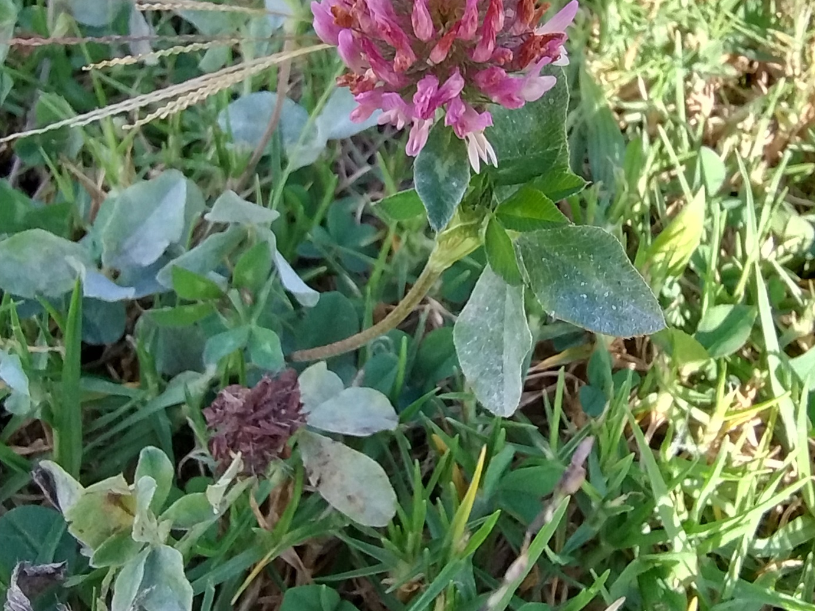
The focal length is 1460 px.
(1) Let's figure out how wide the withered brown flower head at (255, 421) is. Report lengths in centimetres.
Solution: 1.5 cm
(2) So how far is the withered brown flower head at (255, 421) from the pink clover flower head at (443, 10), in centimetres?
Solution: 6.0 cm
